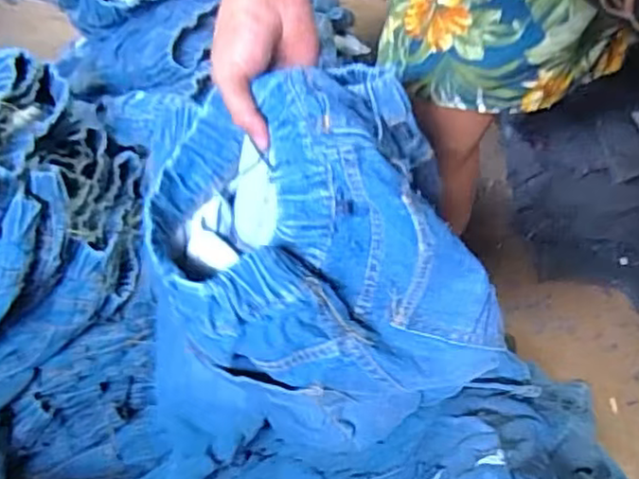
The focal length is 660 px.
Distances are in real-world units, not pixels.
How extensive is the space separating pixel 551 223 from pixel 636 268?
196mm

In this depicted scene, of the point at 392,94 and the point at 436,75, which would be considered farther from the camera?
the point at 436,75

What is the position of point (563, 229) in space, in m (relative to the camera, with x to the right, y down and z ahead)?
(0.456, -0.018, 1.184)

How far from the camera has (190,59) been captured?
0.871 m

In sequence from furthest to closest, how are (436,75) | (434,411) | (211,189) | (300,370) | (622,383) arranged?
1. (622,383)
2. (434,411)
3. (436,75)
4. (211,189)
5. (300,370)

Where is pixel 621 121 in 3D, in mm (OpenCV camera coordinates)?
(520, -201, 1100)

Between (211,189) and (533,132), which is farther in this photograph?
(533,132)

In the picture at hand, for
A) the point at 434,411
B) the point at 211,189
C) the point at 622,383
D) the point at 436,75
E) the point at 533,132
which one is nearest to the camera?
the point at 211,189

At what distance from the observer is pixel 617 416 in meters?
1.002

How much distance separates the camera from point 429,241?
1.640ft

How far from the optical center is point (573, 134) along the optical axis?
1191 millimetres

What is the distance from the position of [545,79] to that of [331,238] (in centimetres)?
25.5

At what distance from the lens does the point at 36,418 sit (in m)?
0.802

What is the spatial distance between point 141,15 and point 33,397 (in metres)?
0.500

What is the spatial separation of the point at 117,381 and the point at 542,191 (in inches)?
32.23

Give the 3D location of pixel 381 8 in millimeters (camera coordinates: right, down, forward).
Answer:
(203, -708, 2111)

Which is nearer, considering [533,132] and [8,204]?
[8,204]

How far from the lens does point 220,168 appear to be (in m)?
0.567

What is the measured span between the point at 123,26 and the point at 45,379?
464 mm

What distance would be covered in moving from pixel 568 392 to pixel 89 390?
2.271ft

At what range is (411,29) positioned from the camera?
0.638m

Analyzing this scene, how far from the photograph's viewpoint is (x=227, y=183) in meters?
0.570

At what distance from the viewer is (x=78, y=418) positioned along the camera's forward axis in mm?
829
